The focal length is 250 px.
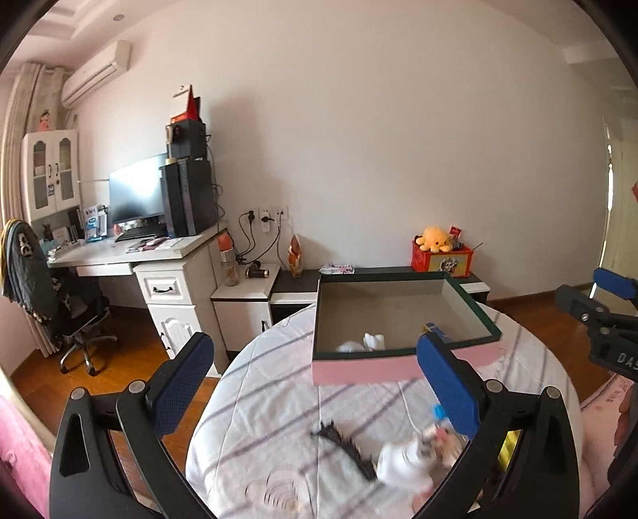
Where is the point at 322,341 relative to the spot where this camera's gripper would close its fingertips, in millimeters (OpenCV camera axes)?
(15, 90, 248)

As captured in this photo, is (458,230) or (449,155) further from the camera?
(458,230)

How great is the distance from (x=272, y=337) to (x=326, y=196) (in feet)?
3.455

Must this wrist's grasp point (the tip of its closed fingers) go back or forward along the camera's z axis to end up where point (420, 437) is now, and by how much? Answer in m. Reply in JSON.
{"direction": "forward", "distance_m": 0.042}

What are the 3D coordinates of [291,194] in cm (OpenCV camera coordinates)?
(-12.0, -38.1, 132.4)

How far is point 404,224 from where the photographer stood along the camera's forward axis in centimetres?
136.3

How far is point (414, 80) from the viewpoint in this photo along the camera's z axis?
3.487 ft

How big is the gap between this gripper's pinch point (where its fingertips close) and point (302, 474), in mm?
184

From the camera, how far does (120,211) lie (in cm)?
121.7

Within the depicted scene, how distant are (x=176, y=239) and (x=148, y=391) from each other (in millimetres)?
1151

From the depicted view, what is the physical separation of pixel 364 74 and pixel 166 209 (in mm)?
1289

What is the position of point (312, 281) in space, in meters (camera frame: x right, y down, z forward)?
(-0.003, 0.100, 1.317)

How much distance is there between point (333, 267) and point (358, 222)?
0.291 meters

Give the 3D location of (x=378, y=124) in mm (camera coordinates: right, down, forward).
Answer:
(360, -768, 1176)

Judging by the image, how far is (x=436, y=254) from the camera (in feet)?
3.908

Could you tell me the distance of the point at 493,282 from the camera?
1480 millimetres

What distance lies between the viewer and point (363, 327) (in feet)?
1.342

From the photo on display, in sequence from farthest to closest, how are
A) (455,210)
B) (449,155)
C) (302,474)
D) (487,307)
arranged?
(455,210) > (449,155) > (487,307) > (302,474)

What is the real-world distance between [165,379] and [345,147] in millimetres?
1358

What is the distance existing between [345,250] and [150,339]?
4.864 feet

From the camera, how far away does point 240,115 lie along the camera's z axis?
1170 mm

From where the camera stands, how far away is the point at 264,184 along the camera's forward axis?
1.308m

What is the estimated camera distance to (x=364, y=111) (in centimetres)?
115.5

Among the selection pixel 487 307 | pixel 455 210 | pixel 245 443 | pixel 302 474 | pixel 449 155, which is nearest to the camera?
pixel 302 474

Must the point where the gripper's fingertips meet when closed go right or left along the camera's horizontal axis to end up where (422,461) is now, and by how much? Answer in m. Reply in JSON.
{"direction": "right", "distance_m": 0.093}

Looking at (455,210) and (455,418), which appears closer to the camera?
(455,418)

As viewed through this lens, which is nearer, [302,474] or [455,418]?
[455,418]
